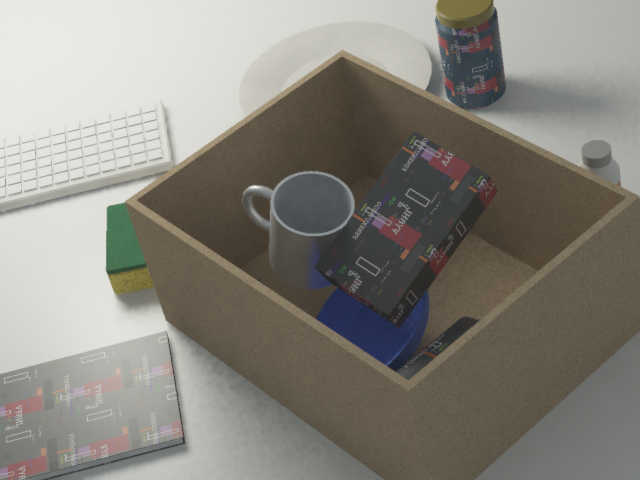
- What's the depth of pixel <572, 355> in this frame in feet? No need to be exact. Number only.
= 5
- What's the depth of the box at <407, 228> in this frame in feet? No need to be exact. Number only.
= 5
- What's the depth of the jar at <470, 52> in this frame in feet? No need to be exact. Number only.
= 6
